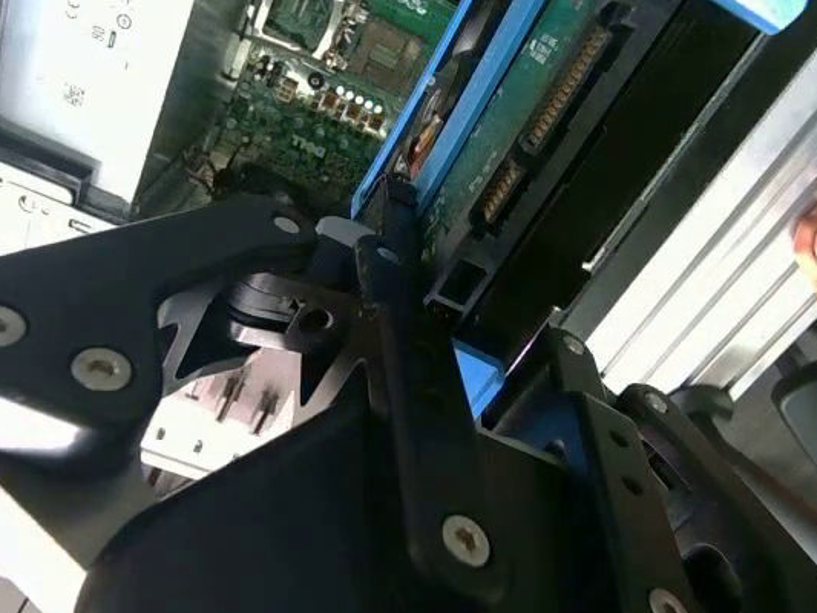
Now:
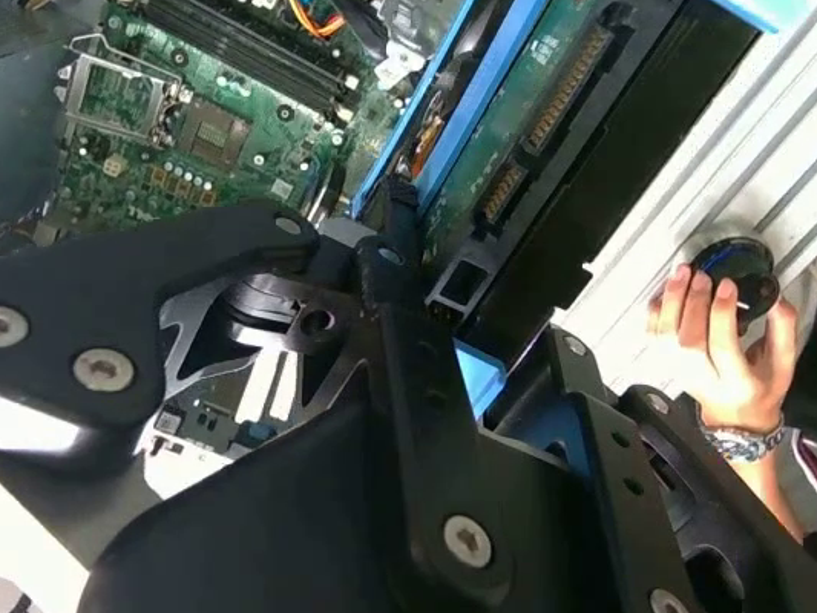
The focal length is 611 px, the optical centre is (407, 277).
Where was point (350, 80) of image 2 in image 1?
out of view
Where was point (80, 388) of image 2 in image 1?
on the gripper
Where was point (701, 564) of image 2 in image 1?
on the gripper
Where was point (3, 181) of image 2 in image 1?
[198, 100]
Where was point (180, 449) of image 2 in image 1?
hidden
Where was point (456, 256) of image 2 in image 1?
moved
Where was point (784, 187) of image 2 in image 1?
out of view
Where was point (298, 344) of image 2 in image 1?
on the gripper
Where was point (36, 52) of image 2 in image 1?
out of view
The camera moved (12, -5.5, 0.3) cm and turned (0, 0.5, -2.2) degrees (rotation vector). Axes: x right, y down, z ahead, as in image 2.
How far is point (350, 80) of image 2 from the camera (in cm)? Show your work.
Same point in image 1: out of view, so can't triangulate
Depth ≈ 37.5 cm
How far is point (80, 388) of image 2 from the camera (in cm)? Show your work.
Same point in image 1: it moves with the camera, so can't triangulate
Depth ≈ 6.4 cm
